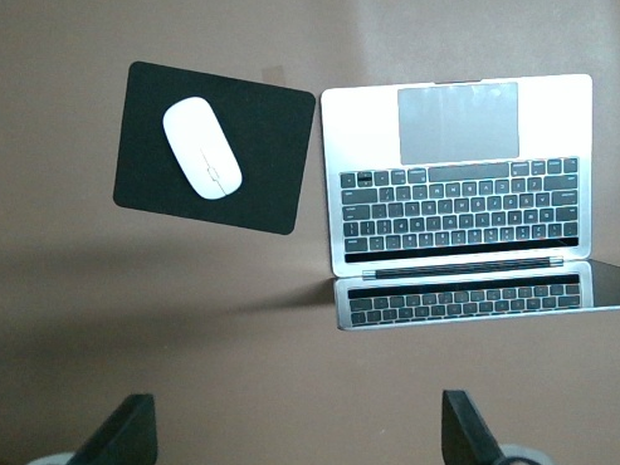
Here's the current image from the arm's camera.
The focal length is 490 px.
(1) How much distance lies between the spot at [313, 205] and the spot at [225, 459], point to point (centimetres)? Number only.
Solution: 33.0
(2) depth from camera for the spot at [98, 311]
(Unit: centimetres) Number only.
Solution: 57.7
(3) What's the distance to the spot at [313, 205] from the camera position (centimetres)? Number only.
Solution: 55.3
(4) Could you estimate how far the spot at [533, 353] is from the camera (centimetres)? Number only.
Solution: 57.8
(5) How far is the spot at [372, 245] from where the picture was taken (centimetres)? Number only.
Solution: 55.5
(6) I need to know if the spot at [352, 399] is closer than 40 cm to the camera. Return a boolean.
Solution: false
